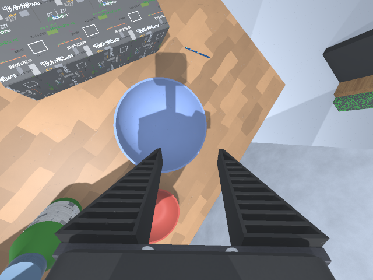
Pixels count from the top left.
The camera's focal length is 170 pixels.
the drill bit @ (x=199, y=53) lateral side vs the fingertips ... right
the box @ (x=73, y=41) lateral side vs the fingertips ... left
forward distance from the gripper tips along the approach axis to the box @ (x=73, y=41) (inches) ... 5
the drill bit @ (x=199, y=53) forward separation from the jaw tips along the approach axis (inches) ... 11
